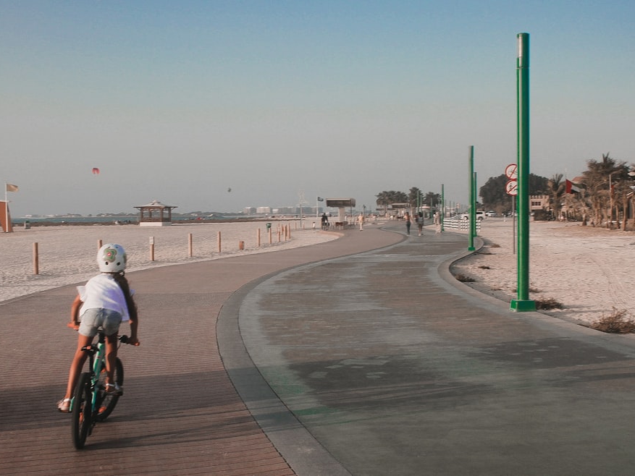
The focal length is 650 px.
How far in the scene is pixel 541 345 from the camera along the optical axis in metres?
7.72

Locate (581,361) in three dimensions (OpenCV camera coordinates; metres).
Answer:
(2.78, 1.30, 6.86)

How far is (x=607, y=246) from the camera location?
32585mm

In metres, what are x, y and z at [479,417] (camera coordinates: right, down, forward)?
(1.25, 1.39, 5.04)

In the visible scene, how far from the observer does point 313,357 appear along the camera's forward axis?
7328mm

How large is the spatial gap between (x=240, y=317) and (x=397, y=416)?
5429mm

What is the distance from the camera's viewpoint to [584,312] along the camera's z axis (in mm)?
10987

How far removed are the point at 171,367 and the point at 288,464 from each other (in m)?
3.10

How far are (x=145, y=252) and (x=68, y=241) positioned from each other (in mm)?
16707

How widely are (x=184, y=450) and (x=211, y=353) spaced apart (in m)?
3.15

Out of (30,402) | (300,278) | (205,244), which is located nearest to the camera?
(30,402)

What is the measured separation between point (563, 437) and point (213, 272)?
14412mm

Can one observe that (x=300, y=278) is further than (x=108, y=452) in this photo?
Yes

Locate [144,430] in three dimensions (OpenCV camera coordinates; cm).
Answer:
(-130, 144, 489)

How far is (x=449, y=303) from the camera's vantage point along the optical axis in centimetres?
1144

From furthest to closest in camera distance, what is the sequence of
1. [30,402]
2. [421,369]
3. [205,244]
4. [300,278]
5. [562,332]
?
1. [205,244]
2. [300,278]
3. [562,332]
4. [421,369]
5. [30,402]

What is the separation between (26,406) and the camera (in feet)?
17.8

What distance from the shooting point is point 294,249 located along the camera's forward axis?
29.3 meters

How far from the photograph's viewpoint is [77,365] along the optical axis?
185 inches

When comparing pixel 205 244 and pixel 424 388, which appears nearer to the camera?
pixel 424 388

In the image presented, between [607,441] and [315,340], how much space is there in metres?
4.39

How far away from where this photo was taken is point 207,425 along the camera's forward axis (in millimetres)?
4944

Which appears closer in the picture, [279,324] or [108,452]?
[108,452]
